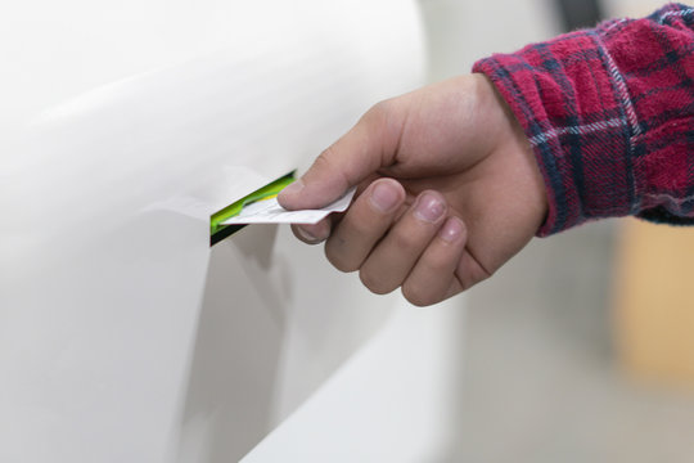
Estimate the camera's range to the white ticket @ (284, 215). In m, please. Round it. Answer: Roughly 0.52 meters.
